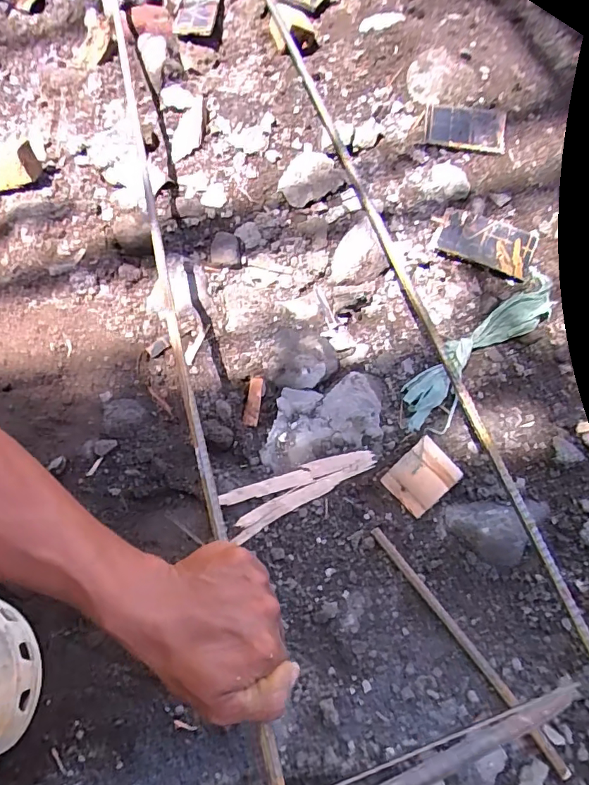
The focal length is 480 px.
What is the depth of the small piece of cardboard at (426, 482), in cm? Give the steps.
Endpoints: (397, 500), (445, 454)
True size ≈ 7.1 cm
Size in the image = √((445 - 397)² + (500 - 454)²) = 66 px
Depth = focal length · true size / size in the image = 480 · 7.1 / 66 = 51.6 cm
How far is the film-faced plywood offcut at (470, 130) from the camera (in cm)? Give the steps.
Endpoints: (424, 127), (504, 132)
True size ≈ 11.0 cm
Size in the image = √((504 - 424)² + (132 - 127)²) = 80 px
Depth = focal length · true size / size in the image = 480 · 11.0 / 80 = 66.0 cm
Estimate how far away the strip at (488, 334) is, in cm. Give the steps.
Endpoints: (408, 408), (551, 283)
True size ≈ 22.3 cm
Size in the image = √((551 - 408)² + (408 - 283)²) = 190 px
Depth = focal length · true size / size in the image = 480 · 22.3 / 190 = 56.3 cm
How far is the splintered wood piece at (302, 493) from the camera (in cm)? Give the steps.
Endpoints: (237, 520), (374, 465)
True size ≈ 15.3 cm
Size in the image = √((374 - 237)² + (520 - 465)²) = 148 px
Depth = focal length · true size / size in the image = 480 · 15.3 / 148 = 49.6 cm
